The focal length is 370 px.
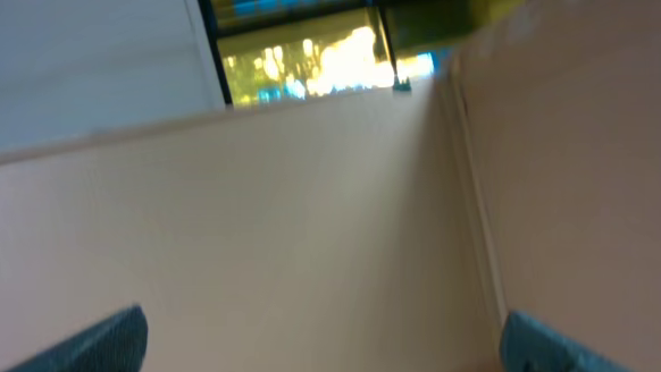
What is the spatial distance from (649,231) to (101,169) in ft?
3.297

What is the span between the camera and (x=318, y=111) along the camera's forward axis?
858mm

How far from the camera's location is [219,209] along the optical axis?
2.674 ft

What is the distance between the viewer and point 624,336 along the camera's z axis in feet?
2.143

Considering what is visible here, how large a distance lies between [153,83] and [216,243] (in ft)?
6.054

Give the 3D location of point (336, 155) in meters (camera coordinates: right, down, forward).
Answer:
(0.015, -0.071, 0.869)

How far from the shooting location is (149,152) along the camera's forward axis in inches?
30.76

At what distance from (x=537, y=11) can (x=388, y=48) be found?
77.50 inches

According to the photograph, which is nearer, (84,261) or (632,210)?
(632,210)

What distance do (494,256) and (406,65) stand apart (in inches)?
76.65

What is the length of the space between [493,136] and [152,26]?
221.0 cm

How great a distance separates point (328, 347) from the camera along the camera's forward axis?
2.873ft

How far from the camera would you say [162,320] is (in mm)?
794

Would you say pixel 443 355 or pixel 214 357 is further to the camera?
pixel 443 355

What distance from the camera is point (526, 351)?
0.083 metres

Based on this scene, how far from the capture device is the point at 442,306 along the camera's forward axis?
36.96 inches

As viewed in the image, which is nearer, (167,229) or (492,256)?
(167,229)

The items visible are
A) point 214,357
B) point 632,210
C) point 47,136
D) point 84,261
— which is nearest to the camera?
point 632,210

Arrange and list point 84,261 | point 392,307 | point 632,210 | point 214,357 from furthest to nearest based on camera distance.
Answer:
point 392,307 → point 214,357 → point 84,261 → point 632,210

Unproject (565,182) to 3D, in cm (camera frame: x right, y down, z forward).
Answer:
(44.7, -0.8, 70.4)

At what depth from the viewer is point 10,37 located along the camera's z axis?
82.35 inches

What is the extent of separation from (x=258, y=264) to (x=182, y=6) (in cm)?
209.7

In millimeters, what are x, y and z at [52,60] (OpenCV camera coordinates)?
(-1643, -743, 2140)
